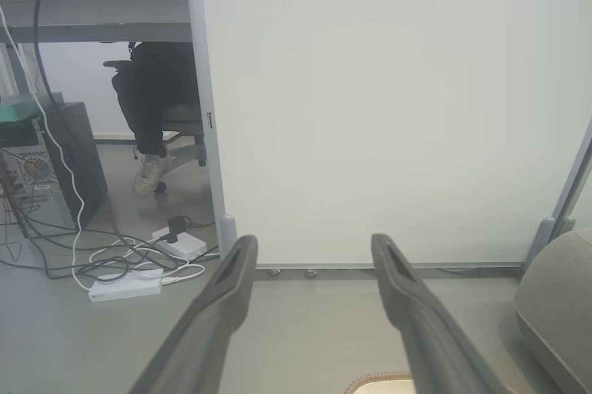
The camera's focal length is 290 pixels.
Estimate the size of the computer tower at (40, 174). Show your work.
Physical size ~ 41.3 cm
Opposite edges: (2, 185), (98, 158)
Size in pixels = sqrt((98 - 2)**2 + (185 - 158)**2) = 100 px
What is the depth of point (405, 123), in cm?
68.7
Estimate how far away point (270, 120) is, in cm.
66.0
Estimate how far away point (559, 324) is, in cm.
53.7
